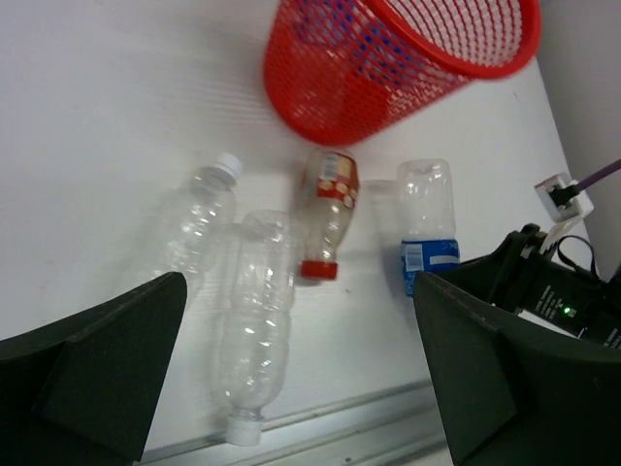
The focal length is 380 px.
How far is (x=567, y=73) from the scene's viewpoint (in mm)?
754

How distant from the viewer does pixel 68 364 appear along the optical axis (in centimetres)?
7.9

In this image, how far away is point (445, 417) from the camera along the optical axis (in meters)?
0.112

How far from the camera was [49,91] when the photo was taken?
362mm

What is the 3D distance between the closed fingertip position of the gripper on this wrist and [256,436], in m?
0.235

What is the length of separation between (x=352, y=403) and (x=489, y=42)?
1.374 ft

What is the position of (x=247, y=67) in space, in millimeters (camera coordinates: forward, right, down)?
(468, -75, -216)

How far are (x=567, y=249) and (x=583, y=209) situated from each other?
0.397 meters

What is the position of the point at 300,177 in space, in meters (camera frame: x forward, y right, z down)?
(0.453, -0.009, -0.074)

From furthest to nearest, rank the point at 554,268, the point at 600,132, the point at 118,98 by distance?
the point at 600,132, the point at 118,98, the point at 554,268

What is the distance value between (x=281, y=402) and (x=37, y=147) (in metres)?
0.338

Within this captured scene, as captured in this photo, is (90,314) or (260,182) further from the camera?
(260,182)

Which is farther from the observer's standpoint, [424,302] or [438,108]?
[438,108]

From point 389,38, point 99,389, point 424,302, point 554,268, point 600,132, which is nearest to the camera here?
point 99,389

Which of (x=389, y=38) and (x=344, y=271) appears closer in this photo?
(x=389, y=38)

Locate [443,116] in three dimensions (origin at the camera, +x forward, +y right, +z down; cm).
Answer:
(59.7, 22.1, -19.6)

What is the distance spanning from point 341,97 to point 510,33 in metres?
0.188

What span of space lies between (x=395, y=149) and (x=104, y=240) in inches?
15.18

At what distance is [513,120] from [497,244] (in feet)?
0.906

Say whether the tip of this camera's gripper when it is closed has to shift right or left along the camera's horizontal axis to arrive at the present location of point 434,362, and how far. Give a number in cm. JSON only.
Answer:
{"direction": "right", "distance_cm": 4.8}

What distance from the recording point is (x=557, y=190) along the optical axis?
32.7 cm

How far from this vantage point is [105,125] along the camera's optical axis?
376 mm

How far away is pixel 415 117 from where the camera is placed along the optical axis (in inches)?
22.31

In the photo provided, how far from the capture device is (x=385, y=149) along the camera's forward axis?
52.2 cm

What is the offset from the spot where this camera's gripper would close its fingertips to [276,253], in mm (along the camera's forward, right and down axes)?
(263, -29, 1)

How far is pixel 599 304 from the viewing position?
312mm

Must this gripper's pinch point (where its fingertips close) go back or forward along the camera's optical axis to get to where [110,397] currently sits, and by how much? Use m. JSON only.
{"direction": "back", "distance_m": 0.054}
